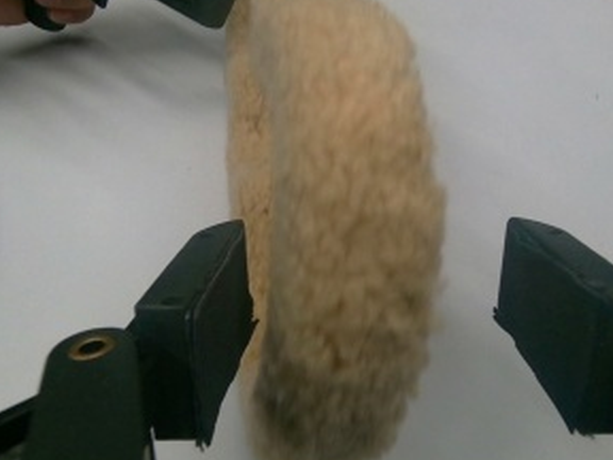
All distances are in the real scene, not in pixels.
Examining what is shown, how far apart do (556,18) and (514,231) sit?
0.970ft

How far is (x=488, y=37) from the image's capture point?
30.0cm

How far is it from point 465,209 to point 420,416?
0.323 ft

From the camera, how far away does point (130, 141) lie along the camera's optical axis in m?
0.26

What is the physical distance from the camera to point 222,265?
0.268 ft

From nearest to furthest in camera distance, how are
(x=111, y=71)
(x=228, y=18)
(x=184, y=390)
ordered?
(x=184, y=390) → (x=228, y=18) → (x=111, y=71)

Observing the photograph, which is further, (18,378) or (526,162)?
(526,162)

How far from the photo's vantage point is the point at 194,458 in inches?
6.28

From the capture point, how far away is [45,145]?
10.51 inches

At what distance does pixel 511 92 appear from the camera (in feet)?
0.86

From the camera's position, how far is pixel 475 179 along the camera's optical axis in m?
0.23

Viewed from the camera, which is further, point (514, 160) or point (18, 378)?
point (514, 160)

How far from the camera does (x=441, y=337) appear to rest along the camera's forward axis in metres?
0.18

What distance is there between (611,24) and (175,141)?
298 millimetres

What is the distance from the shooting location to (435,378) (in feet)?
0.55

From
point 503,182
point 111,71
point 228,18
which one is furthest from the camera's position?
point 111,71

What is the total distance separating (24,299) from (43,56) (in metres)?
0.20

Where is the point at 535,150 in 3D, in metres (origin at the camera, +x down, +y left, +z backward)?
(-0.042, -0.120, -0.234)

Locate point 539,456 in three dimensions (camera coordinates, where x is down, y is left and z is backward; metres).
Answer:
(0.076, -0.078, -0.150)

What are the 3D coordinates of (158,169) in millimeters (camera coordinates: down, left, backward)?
(-32, 77, -247)

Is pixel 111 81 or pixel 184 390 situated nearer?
pixel 184 390

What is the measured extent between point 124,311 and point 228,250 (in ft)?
0.43

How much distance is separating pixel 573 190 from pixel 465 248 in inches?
2.63
